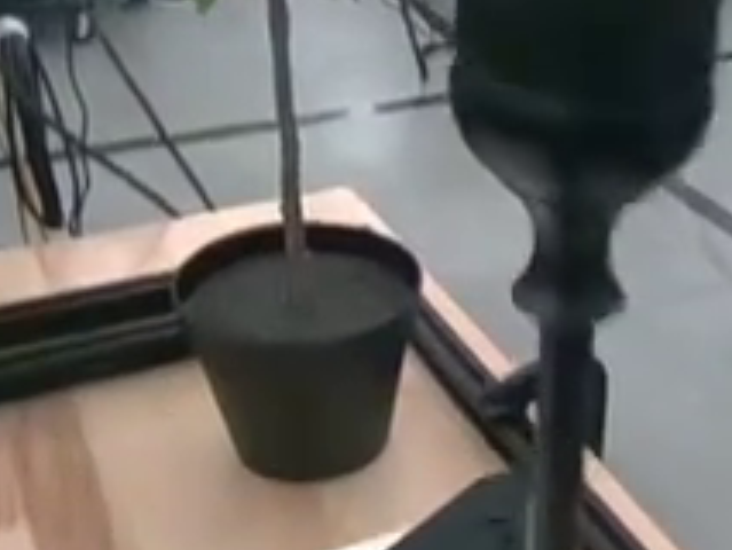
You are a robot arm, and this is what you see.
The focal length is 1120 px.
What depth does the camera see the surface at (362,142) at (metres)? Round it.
3.14 m
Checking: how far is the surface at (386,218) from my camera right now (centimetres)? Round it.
275 cm
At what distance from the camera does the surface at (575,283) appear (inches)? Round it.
4 in
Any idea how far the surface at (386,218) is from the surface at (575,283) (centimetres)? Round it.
265 cm
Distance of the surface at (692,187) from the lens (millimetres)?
2873 mm
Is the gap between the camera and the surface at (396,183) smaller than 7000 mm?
yep
